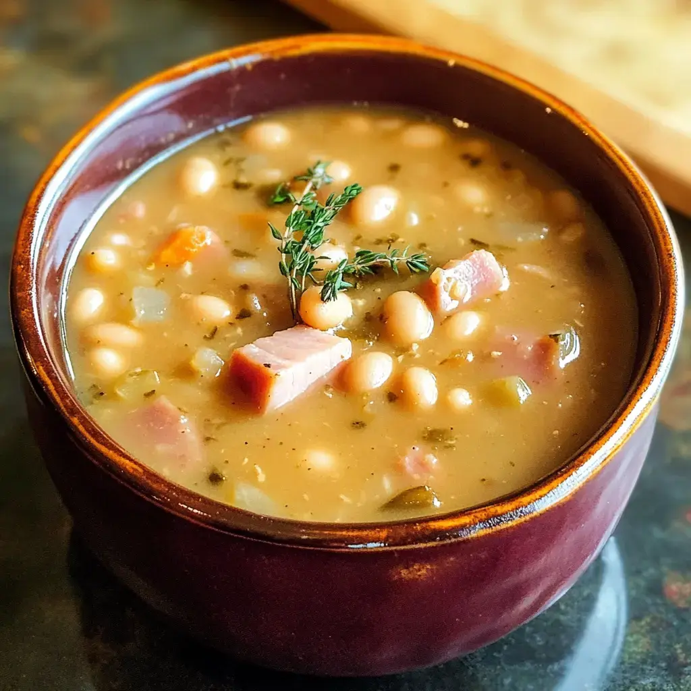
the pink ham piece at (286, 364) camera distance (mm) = 282
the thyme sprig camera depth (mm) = 304
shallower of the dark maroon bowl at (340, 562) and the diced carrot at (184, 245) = dark maroon bowl
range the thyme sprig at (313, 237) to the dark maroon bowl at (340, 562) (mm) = 84
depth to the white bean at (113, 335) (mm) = 298
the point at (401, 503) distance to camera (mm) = 269
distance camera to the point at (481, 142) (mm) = 348
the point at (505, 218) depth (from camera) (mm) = 330
